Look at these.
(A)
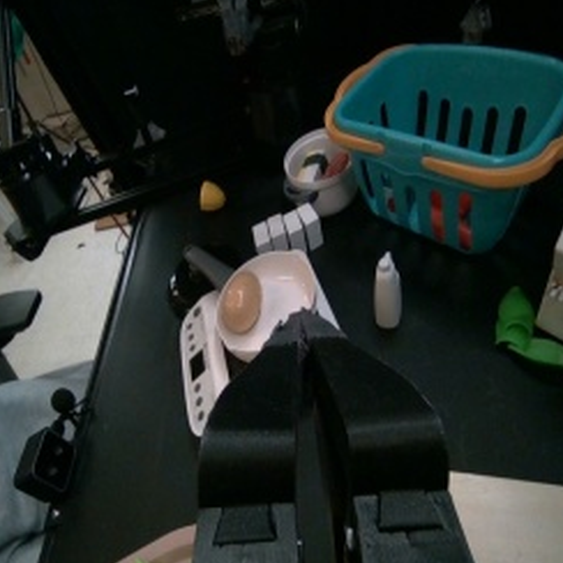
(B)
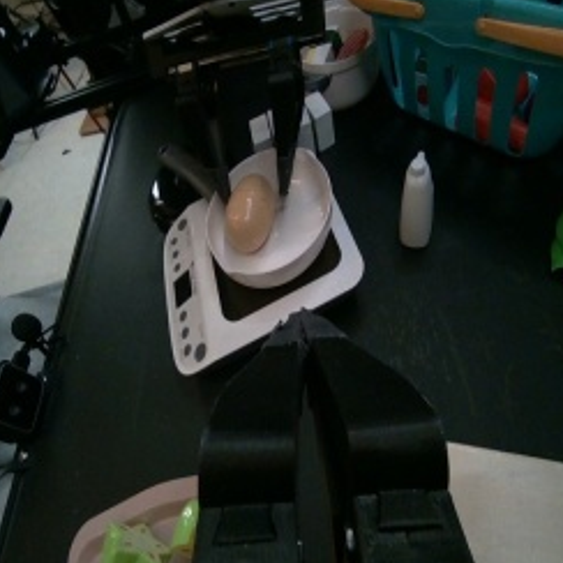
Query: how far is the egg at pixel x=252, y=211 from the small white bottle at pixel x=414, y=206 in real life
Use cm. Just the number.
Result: 13.5
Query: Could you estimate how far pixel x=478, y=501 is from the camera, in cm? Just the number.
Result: 14.5
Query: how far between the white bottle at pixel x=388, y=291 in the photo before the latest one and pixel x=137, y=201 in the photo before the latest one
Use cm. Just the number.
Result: 50.2
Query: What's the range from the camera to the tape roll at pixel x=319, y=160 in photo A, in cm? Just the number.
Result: 53.9
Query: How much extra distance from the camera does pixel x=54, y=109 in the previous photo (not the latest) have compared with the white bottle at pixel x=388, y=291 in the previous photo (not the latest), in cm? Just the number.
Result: 236.9
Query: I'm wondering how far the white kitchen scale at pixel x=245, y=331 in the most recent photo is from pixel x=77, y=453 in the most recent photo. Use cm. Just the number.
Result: 17.1
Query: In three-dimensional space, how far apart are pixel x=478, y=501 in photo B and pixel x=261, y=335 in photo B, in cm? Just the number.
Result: 17.8
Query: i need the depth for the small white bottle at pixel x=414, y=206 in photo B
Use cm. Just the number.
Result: 30.2
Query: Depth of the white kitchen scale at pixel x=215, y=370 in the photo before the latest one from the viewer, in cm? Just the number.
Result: 39.0
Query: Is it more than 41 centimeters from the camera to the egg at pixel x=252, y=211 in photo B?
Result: Nope.
